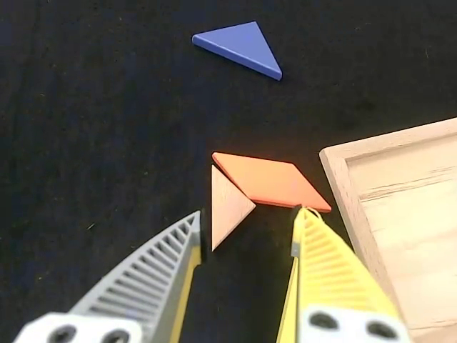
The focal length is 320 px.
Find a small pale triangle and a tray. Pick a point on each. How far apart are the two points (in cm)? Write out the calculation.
Small pale triangle: at (227, 206), depth ≈ 17.8 cm
Tray: at (400, 206), depth ≈ 19.6 cm
Offset in the image plane ≈ 10.4 cm
Depth offset = 19.6 - 17.8 = 1.8 cm
Straight-line distance = sqrt(offset in the image plane^2 + depth offset^2) = sqrt(10.4^2 + 1.8^2) = 10.6 cm
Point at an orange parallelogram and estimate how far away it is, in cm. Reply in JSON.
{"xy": [271, 181], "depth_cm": 18.9}
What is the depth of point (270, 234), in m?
0.18
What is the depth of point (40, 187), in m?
0.18
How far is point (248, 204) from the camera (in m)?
0.18
